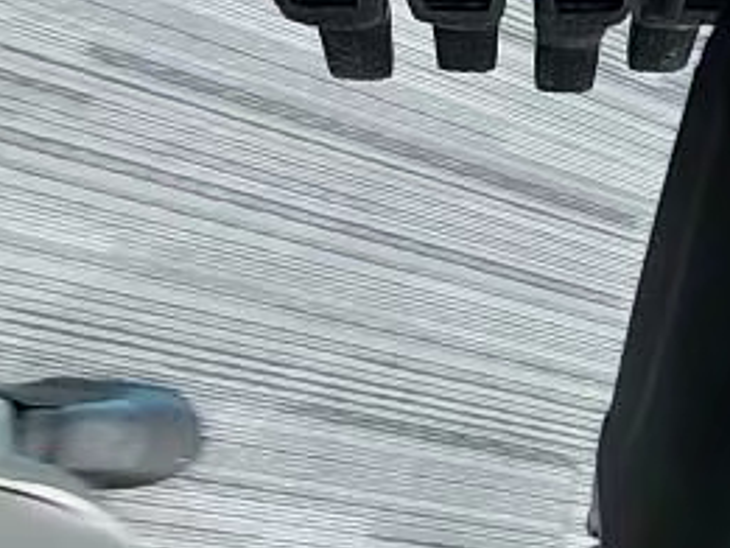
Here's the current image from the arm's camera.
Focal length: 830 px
1. How far away from the viewer does the spot at pixel 432,454 sit, in millimetres?
Approx. 621 mm
2. depth of the spot at pixel 174,211
Use millimetres.
Approx. 586 mm
3. Estimate the depth separation of the spot at pixel 12,292 relative to the spot at pixel 384,60. Use millimetres.
Approx. 419 mm
4. From where this photo was taken, how far away is the spot at pixel 34,275, in millimetres?
Approx. 571 mm
